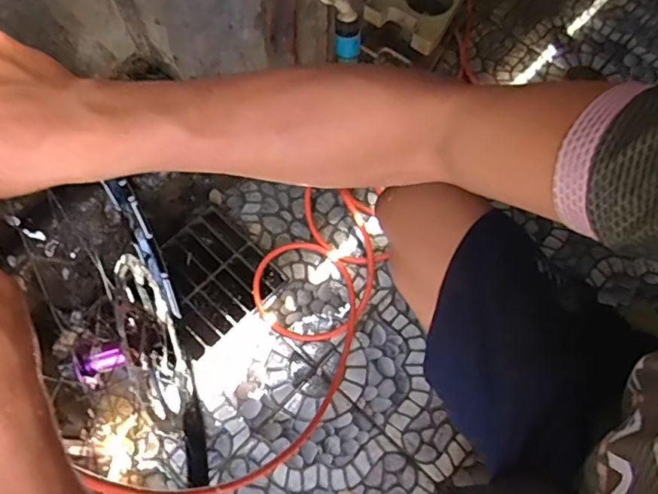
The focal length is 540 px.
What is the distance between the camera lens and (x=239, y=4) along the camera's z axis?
74.6 cm

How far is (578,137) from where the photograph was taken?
0.904ft

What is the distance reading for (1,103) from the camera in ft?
0.94

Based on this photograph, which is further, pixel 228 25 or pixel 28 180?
pixel 228 25

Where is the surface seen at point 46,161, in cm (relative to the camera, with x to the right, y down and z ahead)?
(-15.6, -4.7, 29.9)

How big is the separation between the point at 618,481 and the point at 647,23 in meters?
1.22

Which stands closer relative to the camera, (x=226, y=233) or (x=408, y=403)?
(x=408, y=403)

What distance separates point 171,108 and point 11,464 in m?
0.20

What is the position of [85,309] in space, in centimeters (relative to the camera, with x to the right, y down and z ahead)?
(-37.6, 9.6, 83.6)

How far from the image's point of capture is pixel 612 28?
1.17 metres

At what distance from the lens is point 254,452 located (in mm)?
832

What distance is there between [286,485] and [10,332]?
62.2 cm

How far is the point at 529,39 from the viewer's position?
3.787ft

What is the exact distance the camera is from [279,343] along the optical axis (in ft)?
2.98

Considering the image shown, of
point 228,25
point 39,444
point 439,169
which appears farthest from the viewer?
point 228,25

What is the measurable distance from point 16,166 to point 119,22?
46.9cm

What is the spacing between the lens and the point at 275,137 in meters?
0.33

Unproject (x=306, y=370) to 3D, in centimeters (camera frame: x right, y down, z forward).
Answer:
(-3.8, 20.3, 89.3)

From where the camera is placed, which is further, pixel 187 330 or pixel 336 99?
pixel 187 330

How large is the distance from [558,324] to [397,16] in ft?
2.37

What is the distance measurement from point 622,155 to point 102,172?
0.903 ft

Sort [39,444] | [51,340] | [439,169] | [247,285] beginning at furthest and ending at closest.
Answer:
[247,285] > [51,340] > [439,169] > [39,444]

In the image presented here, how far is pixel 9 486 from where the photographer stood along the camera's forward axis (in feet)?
0.83
